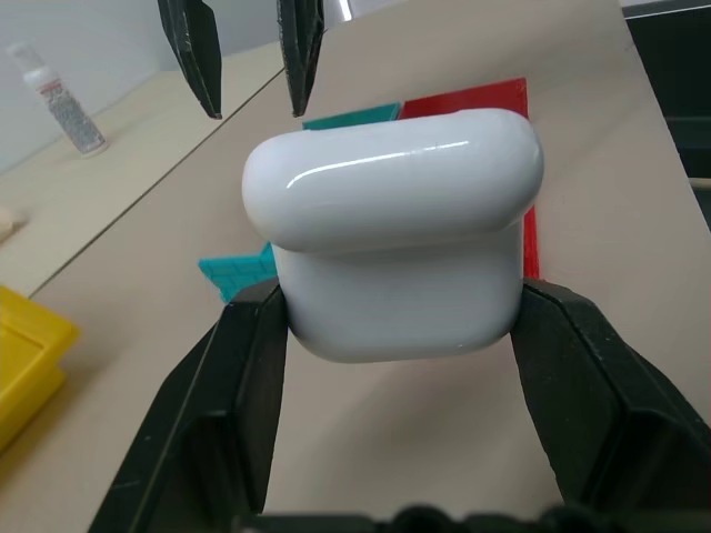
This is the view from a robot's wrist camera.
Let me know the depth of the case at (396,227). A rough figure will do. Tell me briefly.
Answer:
Seen from the camera, the case at (396,227) lies at a depth of 7 cm.
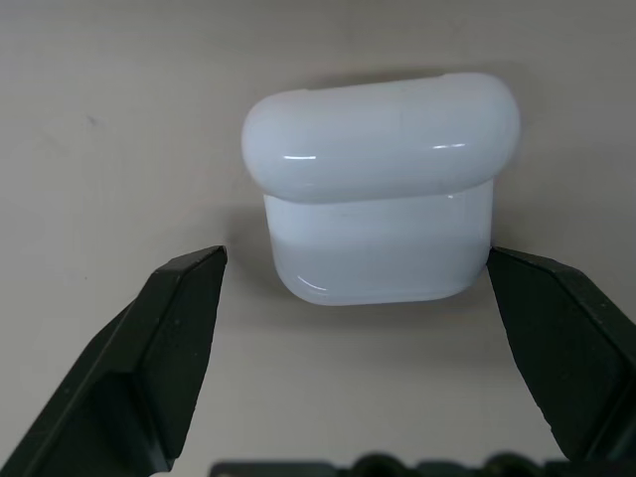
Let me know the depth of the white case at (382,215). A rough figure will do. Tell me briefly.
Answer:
Seen from the camera, the white case at (382,215) lies at a depth of 8 cm.
